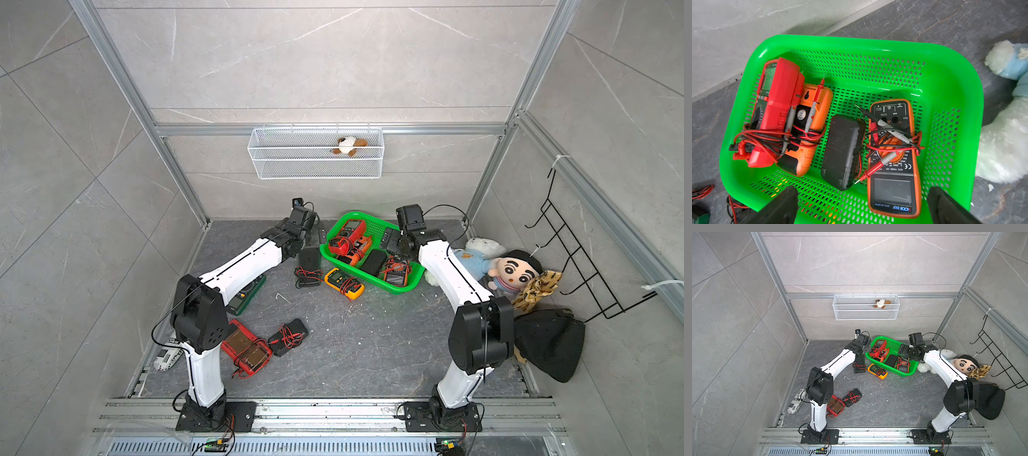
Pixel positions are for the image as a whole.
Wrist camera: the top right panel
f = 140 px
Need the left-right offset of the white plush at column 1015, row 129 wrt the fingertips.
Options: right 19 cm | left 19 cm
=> right 19 cm
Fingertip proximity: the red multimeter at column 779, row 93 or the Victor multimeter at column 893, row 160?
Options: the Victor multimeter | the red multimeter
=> the Victor multimeter
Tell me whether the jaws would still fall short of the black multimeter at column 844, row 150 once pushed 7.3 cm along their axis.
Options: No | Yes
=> Yes
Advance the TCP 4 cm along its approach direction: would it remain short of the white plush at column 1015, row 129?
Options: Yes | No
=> Yes
